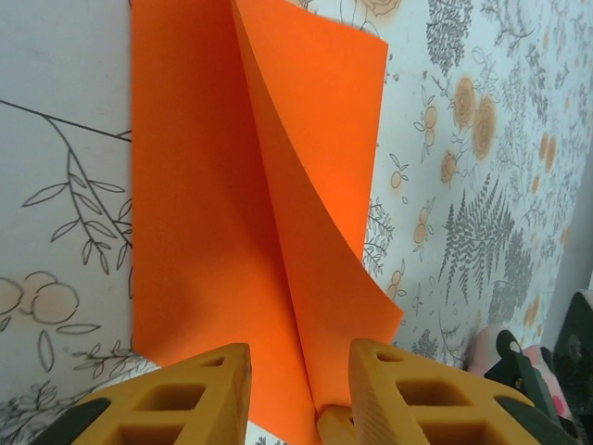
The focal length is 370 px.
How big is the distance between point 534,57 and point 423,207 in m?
0.20

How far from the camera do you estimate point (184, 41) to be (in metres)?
0.09

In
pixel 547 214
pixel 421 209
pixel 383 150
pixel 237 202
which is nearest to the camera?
pixel 237 202

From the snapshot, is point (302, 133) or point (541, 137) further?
point (541, 137)

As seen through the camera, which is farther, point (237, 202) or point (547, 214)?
point (547, 214)

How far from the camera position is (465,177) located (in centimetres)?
23.3

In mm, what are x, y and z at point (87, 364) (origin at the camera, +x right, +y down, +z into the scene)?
(-49, 34, 87)

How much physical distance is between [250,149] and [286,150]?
0.01 m

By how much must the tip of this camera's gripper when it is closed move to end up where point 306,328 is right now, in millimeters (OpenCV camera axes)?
(3, 1, 31)

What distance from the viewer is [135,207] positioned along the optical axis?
0.09 metres

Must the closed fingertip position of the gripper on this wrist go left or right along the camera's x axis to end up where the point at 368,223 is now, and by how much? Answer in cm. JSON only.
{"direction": "right", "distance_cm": 3.2}

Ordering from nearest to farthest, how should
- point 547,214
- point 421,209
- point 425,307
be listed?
point 421,209 < point 425,307 < point 547,214

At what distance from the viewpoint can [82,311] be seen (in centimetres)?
8.4

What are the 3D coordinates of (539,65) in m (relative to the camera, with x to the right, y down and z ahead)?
(0.210, -0.134, 0.307)

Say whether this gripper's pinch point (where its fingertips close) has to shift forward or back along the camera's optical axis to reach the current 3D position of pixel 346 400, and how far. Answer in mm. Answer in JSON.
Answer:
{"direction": "forward", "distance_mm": 56}

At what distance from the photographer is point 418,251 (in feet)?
0.67

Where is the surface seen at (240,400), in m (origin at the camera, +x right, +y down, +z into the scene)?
(-0.012, 0.041, 0.084)

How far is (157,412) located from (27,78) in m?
0.07

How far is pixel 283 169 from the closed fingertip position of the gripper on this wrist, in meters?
0.05

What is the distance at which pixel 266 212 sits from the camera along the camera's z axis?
113mm

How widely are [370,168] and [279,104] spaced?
5.7 centimetres

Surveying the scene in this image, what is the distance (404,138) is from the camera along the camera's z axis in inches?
6.73

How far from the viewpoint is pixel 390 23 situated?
14.8cm

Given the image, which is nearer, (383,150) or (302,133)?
(302,133)

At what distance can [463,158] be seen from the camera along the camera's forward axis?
225 mm

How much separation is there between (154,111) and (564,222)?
0.63 metres

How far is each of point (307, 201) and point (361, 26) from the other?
79 mm
